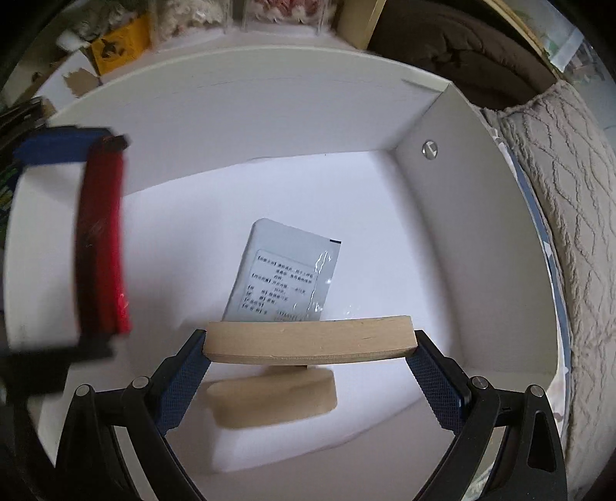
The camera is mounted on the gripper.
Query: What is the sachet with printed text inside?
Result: The sachet is inside a white box.
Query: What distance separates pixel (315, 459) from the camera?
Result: 140 mm.
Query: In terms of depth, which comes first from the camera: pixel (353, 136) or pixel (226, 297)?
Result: Pixel (226, 297).
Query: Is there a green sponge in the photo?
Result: No, there isn't one.
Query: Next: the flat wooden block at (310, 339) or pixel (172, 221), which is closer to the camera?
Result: The flat wooden block at (310, 339).
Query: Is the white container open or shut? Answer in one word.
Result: Open
